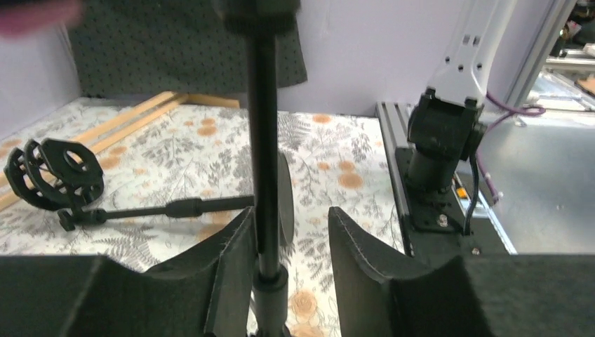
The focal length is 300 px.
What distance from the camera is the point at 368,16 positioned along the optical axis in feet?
2.056

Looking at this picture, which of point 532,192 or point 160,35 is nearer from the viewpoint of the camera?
point 532,192

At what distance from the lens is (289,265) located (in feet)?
1.144

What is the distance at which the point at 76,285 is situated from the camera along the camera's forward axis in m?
0.032

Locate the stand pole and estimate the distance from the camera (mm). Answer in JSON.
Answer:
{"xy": [263, 140], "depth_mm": 104}

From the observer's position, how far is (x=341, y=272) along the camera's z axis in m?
0.102

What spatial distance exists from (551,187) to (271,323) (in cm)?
52.5

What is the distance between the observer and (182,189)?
0.453 meters

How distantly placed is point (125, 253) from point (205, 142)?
25.8 centimetres

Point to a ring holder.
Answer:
[55, 175]

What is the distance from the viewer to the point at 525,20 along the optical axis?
0.586 m

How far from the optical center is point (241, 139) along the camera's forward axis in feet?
1.882

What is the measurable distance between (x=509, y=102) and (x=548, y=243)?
0.407 metres

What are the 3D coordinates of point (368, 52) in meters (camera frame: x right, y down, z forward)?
(0.154, -0.266, 0.669)

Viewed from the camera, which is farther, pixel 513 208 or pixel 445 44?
pixel 445 44

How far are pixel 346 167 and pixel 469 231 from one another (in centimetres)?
20.4

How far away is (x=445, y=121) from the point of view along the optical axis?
36.4cm

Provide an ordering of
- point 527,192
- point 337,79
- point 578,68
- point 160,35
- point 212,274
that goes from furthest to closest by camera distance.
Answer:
point 578,68 > point 337,79 > point 160,35 > point 527,192 > point 212,274

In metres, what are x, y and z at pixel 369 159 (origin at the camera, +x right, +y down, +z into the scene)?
(0.124, -0.022, 0.530)
